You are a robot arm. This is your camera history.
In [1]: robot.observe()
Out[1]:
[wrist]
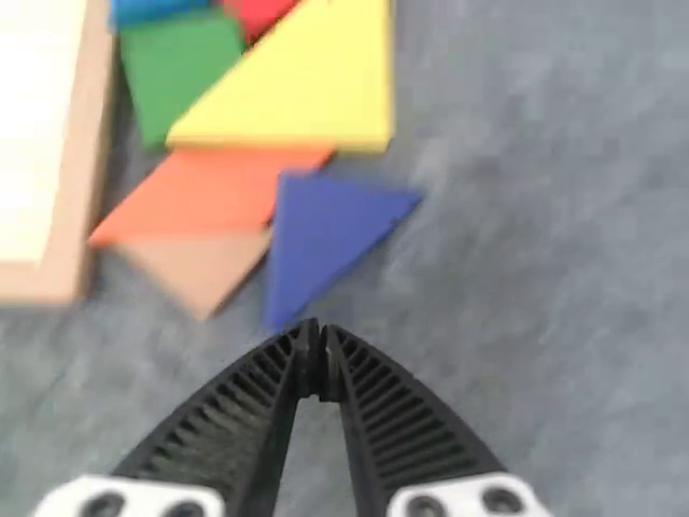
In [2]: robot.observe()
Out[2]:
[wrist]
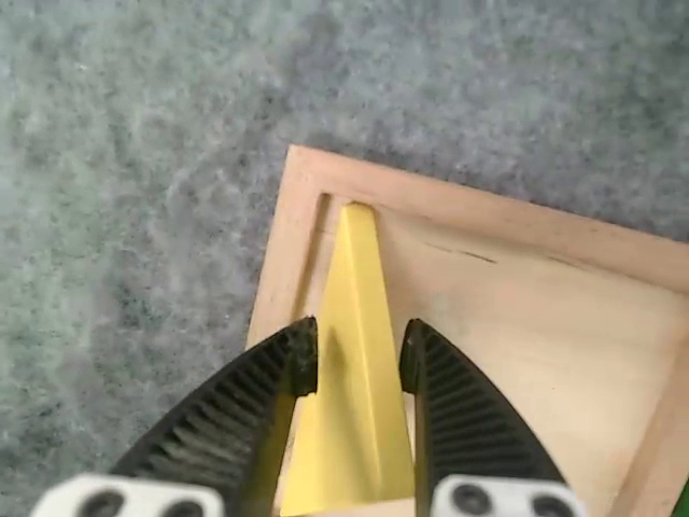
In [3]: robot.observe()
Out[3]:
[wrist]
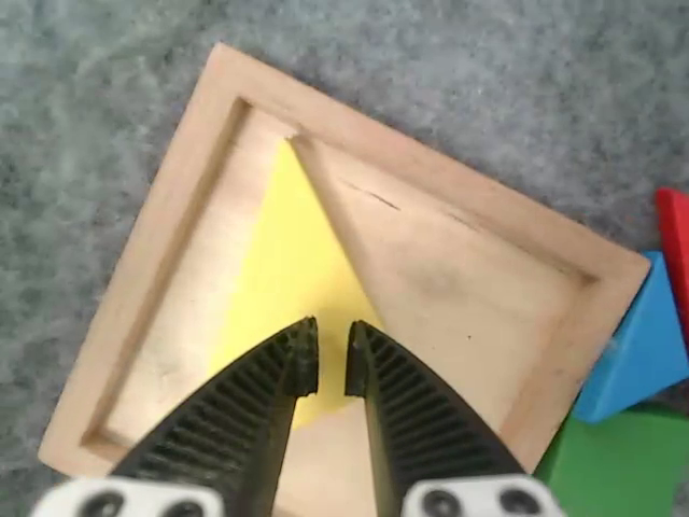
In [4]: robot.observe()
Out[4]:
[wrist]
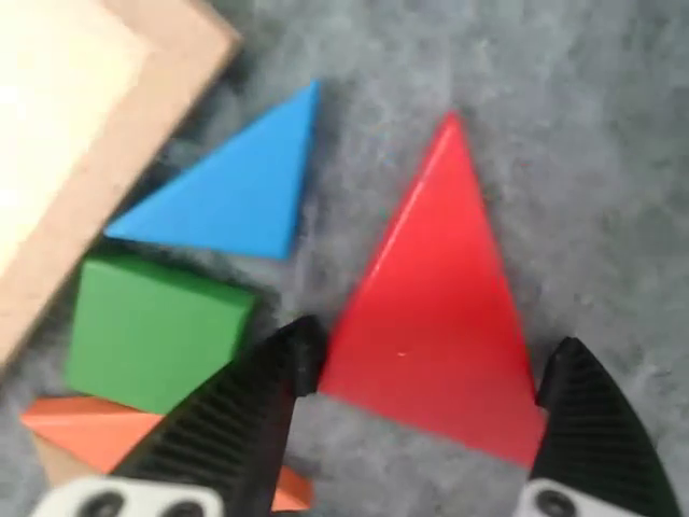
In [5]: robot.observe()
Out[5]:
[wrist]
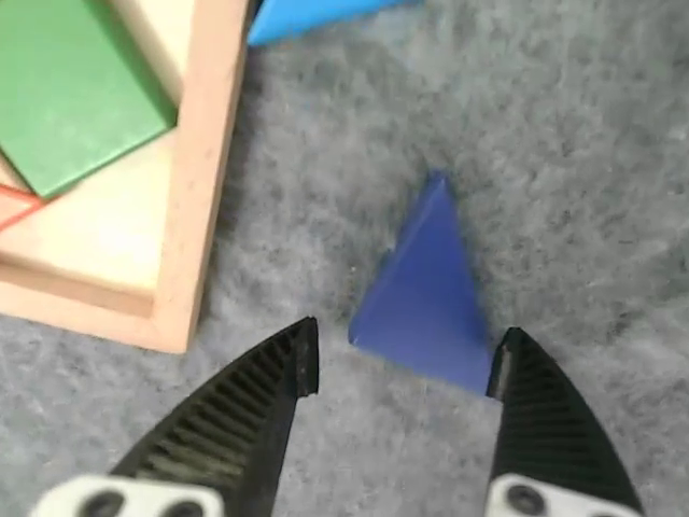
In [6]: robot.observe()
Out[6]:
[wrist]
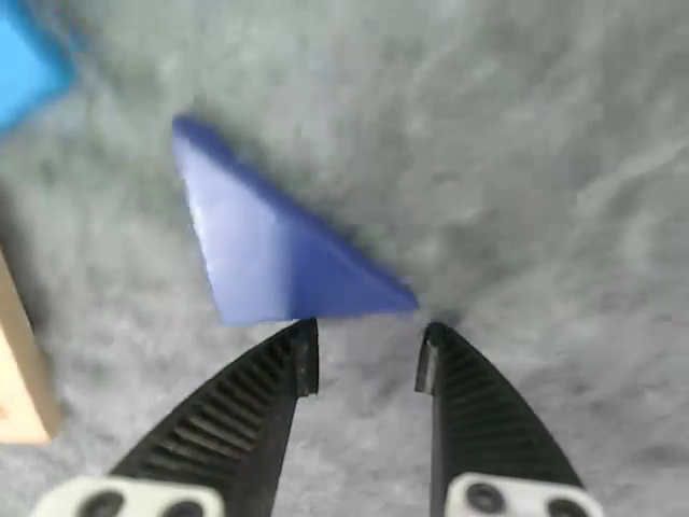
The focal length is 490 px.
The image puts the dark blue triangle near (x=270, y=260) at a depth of 4.4 inches.
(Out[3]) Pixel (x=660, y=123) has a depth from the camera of 5.0 inches.
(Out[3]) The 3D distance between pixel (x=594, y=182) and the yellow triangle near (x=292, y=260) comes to 3.3 inches.
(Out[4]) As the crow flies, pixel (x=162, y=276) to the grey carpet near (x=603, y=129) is 3.7 inches.
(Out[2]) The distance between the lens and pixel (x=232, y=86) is 5.2 inches.
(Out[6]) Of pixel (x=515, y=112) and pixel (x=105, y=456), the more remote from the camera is pixel (x=105, y=456).
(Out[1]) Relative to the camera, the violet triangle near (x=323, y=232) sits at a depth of 5.6 inches.
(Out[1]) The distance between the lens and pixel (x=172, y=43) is 5.9 inches.
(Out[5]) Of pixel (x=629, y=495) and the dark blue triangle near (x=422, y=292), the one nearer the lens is pixel (x=629, y=495).
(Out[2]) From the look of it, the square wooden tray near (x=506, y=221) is 4.7 inches from the camera.
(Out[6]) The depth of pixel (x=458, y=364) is 4.2 inches.
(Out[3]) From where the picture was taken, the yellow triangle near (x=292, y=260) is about 5.2 inches away.
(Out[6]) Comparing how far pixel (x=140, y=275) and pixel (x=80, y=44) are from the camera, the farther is pixel (x=140, y=275).
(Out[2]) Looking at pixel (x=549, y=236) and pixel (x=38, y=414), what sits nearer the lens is pixel (x=549, y=236).
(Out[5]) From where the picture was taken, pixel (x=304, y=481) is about 6.3 inches away.
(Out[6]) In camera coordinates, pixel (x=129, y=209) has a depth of 4.4 inches.
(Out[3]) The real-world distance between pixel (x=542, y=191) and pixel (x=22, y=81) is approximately 5.7 inches.
